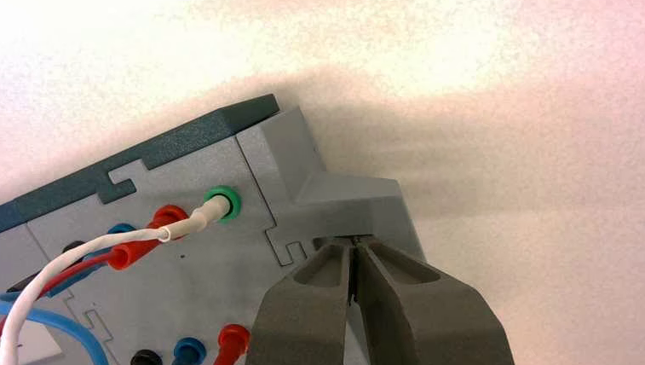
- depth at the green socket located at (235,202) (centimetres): 13.7
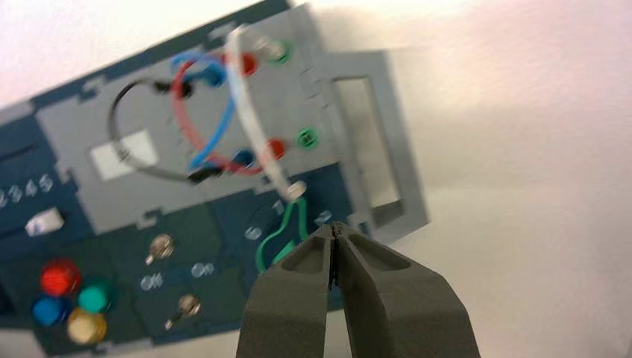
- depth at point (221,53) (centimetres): 20.7
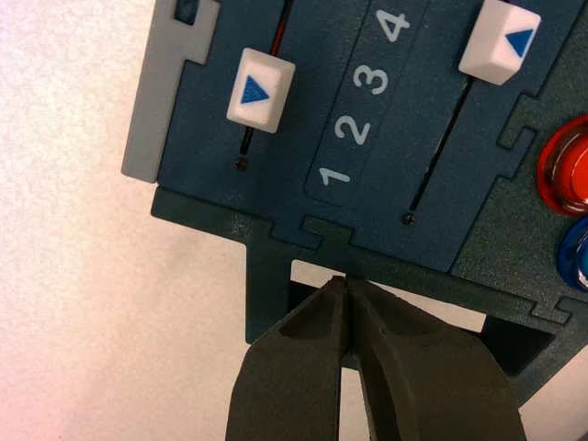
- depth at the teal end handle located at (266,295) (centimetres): 13.9
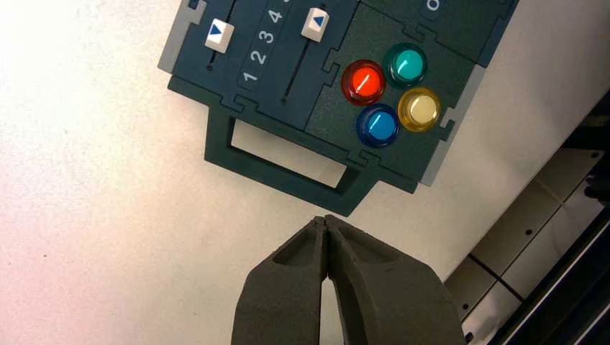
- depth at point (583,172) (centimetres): 43.5
